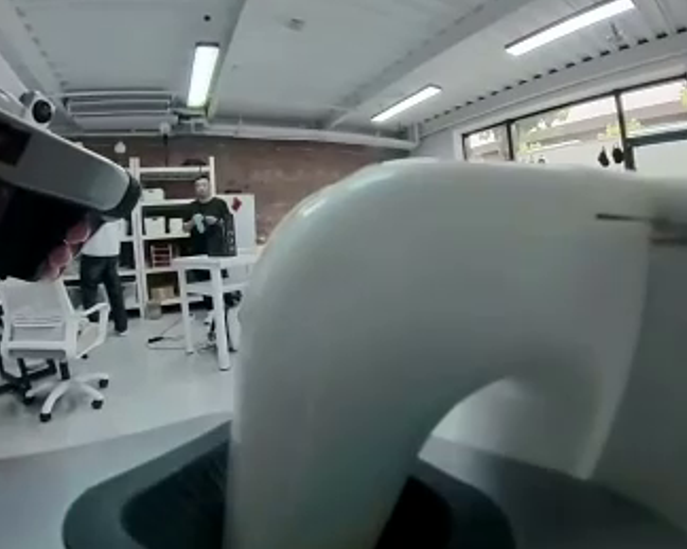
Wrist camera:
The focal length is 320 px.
So how far away from us is the spot at pixel column 30, row 448 in this picture (feet)? Just the number.
=> 3.2
What distance is the spot at pixel column 62, row 47 from the camera at (feet)? Just the number.
=> 6.3
What's the camera depth reading for the spot at pixel column 251, row 98 (feet)? Just the number.
=> 13.0
How far does the camera sit from the spot at pixel column 410, row 32 (feet)? Just the number.
=> 8.9
